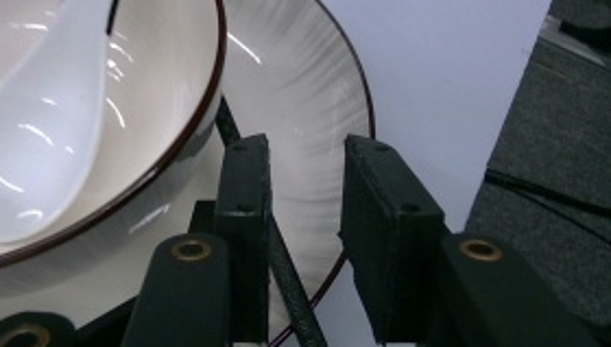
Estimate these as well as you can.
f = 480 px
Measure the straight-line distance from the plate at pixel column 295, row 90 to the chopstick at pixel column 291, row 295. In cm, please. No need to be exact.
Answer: approximately 9 centimetres
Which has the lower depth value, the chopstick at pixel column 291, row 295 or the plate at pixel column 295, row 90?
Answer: the chopstick
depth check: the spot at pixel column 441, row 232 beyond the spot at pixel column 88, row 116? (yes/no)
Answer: no
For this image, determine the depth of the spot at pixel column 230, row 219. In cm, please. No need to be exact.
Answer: approximately 7 centimetres
